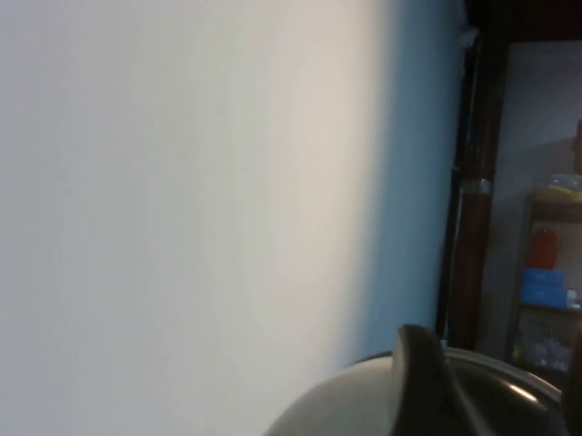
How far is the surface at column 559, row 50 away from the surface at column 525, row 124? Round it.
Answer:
That's roughly 0.4 m.
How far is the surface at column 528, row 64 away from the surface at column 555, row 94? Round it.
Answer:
That's roughly 0.2 m.
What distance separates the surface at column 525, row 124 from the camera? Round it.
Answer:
Its depth is about 2.9 m.
